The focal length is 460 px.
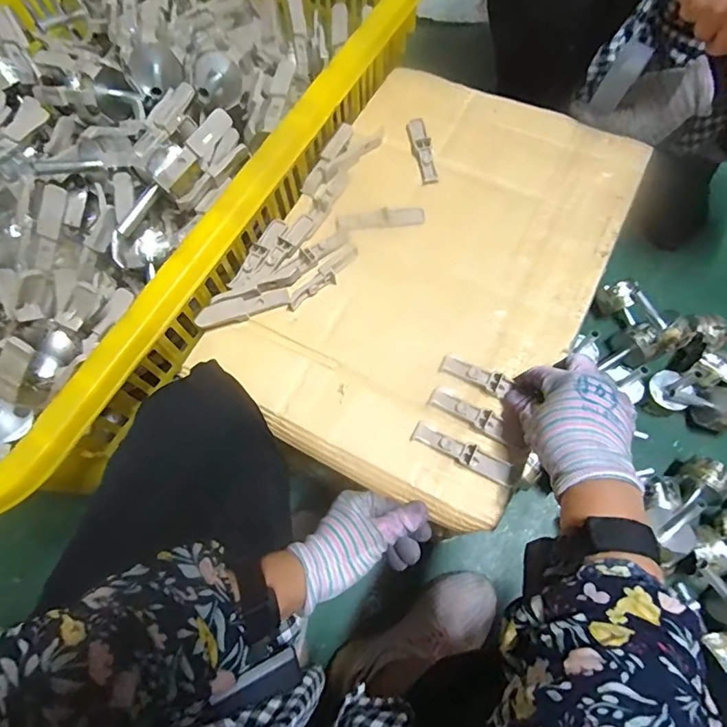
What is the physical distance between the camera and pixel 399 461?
43.3 cm

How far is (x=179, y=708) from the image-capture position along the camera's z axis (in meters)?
0.313

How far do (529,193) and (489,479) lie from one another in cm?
34.2

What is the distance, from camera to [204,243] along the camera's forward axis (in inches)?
15.82

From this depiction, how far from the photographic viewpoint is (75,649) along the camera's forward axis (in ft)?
0.915

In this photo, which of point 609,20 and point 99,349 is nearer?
point 99,349

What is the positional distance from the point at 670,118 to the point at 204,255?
55.9cm

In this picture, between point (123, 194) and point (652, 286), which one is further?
point (652, 286)

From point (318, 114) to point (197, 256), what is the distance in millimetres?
192

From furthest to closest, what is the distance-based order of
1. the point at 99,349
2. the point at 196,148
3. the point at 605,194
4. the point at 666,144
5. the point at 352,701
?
the point at 666,144, the point at 605,194, the point at 196,148, the point at 352,701, the point at 99,349

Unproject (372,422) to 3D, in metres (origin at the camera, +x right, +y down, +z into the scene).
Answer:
(0.008, 0.057, 0.448)

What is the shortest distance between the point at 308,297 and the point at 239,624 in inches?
12.13

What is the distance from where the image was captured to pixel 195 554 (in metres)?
0.344

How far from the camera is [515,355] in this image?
46.4 centimetres

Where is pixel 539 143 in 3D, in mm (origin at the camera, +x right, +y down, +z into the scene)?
(214, -268, 564)

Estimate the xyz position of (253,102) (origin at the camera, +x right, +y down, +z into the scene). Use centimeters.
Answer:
(-12.9, -30.5, 54.1)

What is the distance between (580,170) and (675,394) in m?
0.363

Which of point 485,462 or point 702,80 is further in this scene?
point 702,80

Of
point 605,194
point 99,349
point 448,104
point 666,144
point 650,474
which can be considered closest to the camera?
point 99,349

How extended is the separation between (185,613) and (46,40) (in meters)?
0.805

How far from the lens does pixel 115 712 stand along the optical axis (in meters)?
0.280

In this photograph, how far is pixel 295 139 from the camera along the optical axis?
17.52 inches

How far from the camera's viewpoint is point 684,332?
2.300 feet
